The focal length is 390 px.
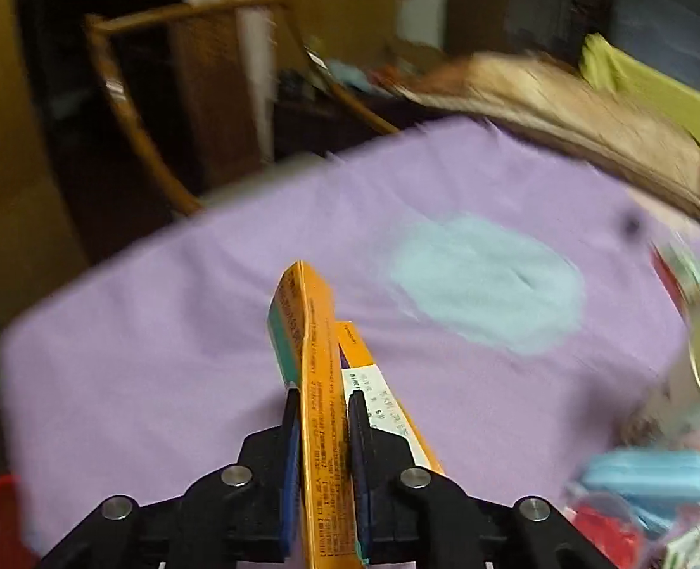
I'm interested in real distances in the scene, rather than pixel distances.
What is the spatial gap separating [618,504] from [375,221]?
0.27m

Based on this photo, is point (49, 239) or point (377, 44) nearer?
point (49, 239)

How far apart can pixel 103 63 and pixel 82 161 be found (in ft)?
8.55

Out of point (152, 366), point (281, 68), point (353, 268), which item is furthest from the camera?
point (281, 68)

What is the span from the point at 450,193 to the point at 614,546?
32.6cm

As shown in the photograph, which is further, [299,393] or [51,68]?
[51,68]

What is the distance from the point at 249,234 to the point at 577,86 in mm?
577

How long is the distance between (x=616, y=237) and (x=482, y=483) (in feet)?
1.05

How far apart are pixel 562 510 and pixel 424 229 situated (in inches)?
9.23

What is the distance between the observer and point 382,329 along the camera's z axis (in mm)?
237

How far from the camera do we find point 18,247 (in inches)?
44.01

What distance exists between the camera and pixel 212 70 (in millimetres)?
764

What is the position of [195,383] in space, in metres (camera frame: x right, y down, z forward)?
(-0.084, 0.053, 0.196)

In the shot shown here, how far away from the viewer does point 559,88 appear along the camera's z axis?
1.613ft

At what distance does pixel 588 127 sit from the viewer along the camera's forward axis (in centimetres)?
46.7

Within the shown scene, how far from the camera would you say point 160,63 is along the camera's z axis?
2.73 m

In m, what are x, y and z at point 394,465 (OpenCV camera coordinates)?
(0.011, 0.042, 0.084)

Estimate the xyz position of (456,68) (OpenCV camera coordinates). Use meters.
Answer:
(0.174, -0.346, 0.540)

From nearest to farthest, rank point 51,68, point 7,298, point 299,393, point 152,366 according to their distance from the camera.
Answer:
point 299,393, point 152,366, point 7,298, point 51,68

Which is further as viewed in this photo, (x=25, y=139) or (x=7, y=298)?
(x=7, y=298)

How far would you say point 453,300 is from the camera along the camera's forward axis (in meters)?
0.26

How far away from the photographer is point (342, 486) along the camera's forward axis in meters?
0.09

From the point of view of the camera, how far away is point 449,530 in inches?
2.34
